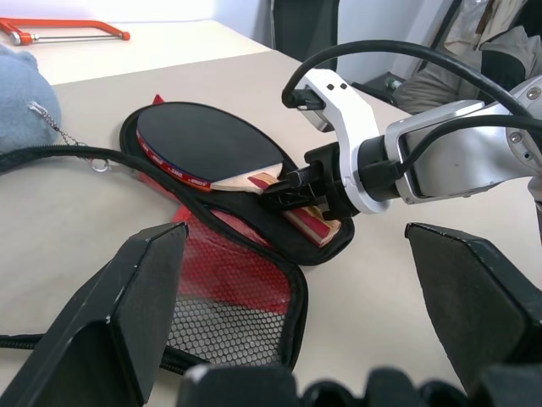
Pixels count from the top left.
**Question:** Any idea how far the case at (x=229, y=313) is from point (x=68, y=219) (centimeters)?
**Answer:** 15.0 centimeters.

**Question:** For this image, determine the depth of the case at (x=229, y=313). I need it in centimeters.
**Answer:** 22.6 centimeters.

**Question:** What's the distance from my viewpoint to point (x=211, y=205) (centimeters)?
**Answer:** 30.2 centimeters.

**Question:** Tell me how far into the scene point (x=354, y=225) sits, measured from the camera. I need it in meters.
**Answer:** 0.331 meters.

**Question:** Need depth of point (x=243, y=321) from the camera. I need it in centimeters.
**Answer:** 22.4 centimeters.

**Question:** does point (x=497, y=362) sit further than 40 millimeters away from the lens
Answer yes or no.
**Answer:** Yes.

